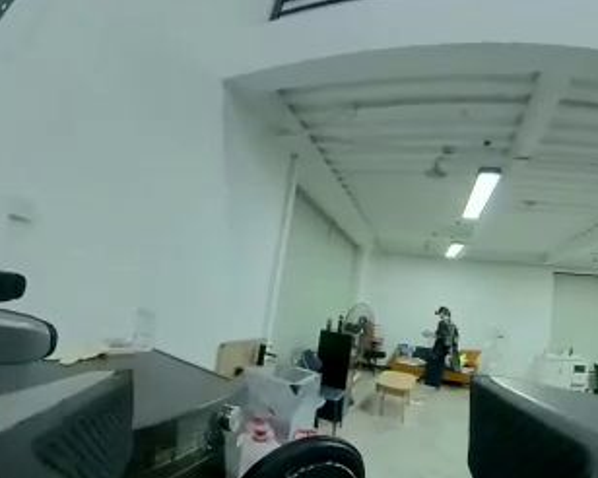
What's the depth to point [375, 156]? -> 2.93 m
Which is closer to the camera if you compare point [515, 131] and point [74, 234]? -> point [74, 234]
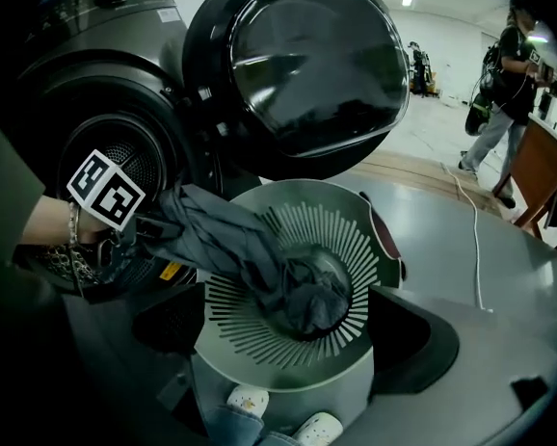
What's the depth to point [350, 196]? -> 0.22 m
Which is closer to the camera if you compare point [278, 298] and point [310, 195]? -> point [310, 195]
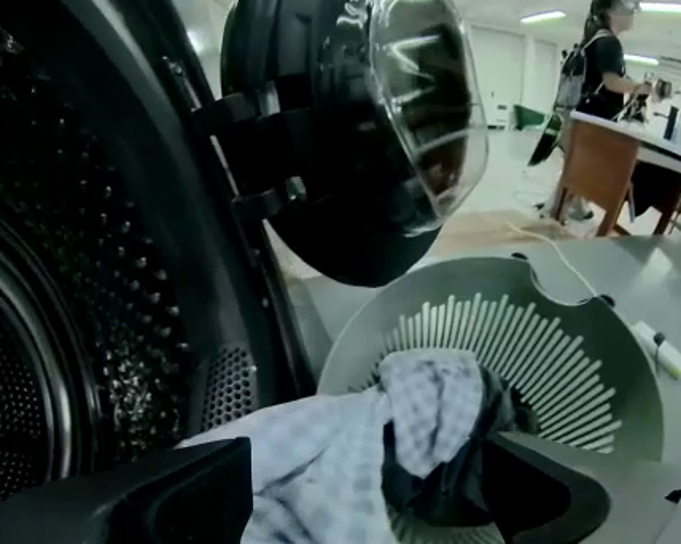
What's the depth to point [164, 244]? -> 0.15 m
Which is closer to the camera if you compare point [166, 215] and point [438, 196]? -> point [166, 215]
